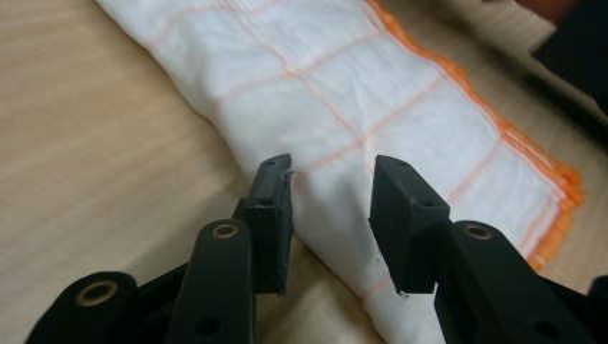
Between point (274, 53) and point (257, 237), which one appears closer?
point (257, 237)

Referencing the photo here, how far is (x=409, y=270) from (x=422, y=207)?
0.64 inches

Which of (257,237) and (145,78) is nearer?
(257,237)

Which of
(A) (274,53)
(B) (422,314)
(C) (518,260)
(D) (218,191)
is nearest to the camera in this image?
(C) (518,260)

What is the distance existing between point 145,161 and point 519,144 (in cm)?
19.3

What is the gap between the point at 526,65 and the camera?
228mm

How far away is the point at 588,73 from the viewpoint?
0.612ft

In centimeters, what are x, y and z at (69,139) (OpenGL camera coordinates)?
(-8.7, 1.2, -11.5)

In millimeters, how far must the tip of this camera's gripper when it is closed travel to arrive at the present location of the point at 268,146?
30

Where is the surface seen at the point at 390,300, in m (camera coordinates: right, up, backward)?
(0.031, -0.046, -0.111)

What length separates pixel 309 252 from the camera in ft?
0.39

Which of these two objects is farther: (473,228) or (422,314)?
(422,314)

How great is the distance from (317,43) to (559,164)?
0.16 m

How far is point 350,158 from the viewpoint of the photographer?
0.423ft

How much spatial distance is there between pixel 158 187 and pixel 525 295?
112mm

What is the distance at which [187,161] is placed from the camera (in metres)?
0.12

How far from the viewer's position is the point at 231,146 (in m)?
0.12

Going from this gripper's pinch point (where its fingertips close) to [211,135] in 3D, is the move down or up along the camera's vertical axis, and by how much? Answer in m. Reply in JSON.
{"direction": "up", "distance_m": 0.023}

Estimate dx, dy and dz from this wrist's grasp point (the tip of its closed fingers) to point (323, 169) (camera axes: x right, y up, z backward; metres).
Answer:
(-0.002, 0.008, -0.009)

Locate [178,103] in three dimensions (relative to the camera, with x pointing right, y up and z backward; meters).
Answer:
(-0.054, 0.030, -0.134)

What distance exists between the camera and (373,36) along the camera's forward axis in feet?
0.57

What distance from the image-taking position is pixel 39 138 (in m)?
0.11

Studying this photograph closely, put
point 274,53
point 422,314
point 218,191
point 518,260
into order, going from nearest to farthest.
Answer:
point 518,260
point 422,314
point 218,191
point 274,53

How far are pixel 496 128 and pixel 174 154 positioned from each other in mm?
170

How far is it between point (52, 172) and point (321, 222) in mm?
97

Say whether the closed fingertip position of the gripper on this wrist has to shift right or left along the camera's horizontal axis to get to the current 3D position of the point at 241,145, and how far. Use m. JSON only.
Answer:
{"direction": "left", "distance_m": 0.034}

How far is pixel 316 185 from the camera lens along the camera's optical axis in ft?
0.39
